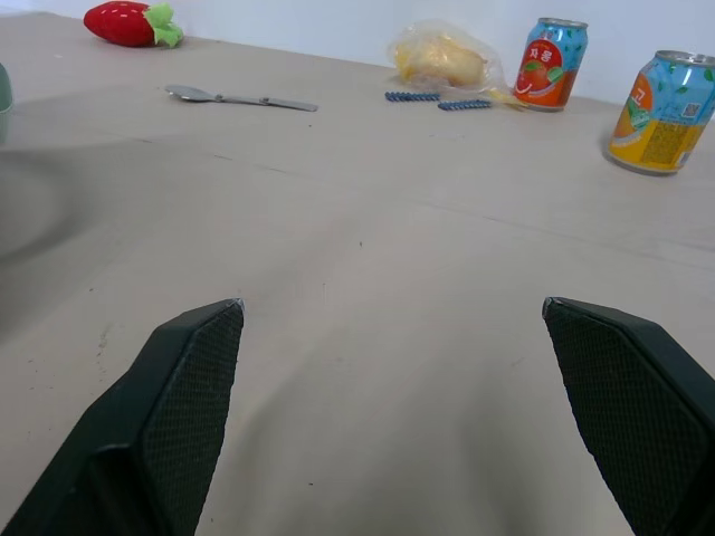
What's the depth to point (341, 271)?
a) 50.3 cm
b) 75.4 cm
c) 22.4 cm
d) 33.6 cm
c)
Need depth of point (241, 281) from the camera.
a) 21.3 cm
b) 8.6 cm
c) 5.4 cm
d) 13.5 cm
a)
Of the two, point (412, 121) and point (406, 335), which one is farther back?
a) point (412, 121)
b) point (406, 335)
a)
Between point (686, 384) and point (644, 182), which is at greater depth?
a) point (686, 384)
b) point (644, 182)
b)
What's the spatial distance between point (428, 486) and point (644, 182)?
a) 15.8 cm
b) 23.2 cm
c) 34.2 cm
c)
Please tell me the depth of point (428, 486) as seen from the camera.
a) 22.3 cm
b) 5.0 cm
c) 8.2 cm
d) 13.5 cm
d)
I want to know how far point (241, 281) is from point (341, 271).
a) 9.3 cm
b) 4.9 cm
b)
